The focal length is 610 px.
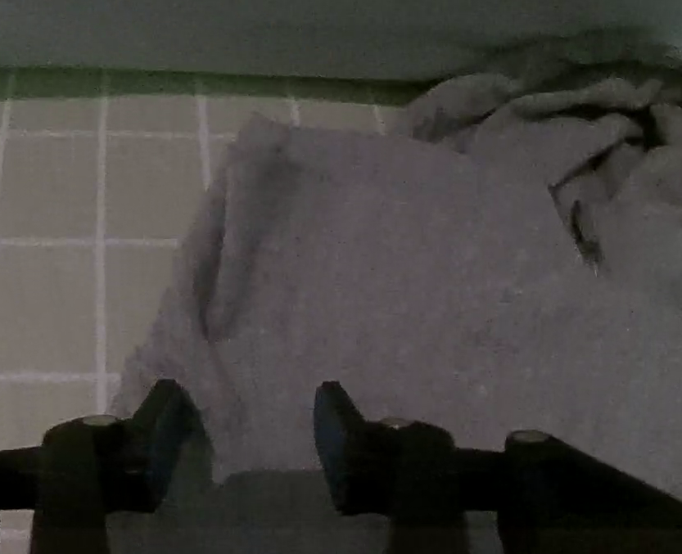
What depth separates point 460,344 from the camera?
0.196 meters

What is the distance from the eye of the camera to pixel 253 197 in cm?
19.5

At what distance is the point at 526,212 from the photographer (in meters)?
0.225

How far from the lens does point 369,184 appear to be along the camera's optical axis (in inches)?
8.33

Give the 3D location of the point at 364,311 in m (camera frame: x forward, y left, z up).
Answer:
(0.193, -0.007, -0.011)

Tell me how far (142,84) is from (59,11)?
51 millimetres

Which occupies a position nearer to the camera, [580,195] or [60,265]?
[60,265]

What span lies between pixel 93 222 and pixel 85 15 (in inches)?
2.76

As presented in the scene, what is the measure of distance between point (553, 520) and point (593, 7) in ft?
0.722

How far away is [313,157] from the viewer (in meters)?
0.210

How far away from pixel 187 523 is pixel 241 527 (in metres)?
0.014

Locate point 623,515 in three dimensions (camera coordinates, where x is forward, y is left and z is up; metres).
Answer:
(0.076, -0.041, -0.033)

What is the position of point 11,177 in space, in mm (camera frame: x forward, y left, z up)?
(184, 110, 34)

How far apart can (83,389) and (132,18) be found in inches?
4.79

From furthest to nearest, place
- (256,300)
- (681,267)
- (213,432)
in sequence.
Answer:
1. (681,267)
2. (256,300)
3. (213,432)

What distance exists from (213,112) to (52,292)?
3.69 inches

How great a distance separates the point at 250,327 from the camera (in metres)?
0.181

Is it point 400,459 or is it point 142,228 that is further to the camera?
point 142,228

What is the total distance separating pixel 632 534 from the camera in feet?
0.223

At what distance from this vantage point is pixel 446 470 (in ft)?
0.296

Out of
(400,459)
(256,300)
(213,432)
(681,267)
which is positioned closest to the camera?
(400,459)

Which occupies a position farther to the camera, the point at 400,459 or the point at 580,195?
the point at 580,195

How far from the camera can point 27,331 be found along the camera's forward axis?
0.536 feet
